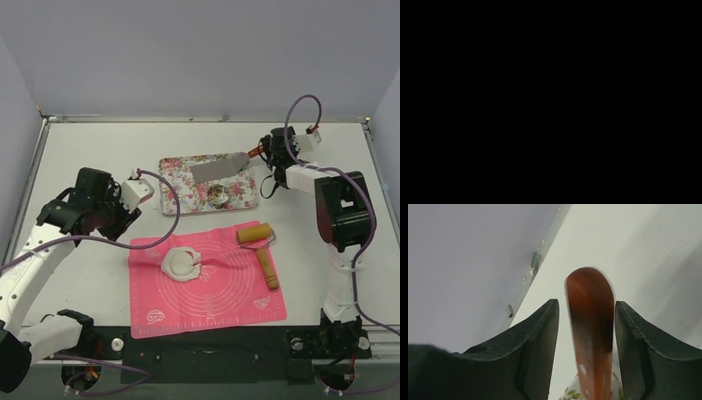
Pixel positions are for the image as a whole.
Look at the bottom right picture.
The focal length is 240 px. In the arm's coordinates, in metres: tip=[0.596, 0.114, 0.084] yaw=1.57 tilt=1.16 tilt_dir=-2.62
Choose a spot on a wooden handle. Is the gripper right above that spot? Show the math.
Wooden handle: at (589, 332)
Going straight down, the gripper lands at: (651, 301)
Error right in the image: about 0.012 m, ignoring height (the point only appears left of the landing spot because of the viewpoint)
Error up in the image: about -0.014 m
Image right, in the arm's axes = (cos(yaw), sin(yaw)) = (cos(1.57), sin(1.57)) = (0.001, 1.000)
Image up, in the arm's axes = (-sin(yaw), cos(yaw)) = (-1.000, 0.001)
Move = error right * image right + error up * image up = 0.012 * (0.001, 1.000) + (-0.014) * (-1.000, 0.001) = (0.014, 0.012) m
New position = tip + move = (0.596, 0.114) + (0.014, 0.012) = (0.610, 0.126) m
Distance to move = sqrt(0.014^2 + 0.012^2) = 0.018 m
Lined up (within 0.02 m)? 0.018 < 0.02, so yes
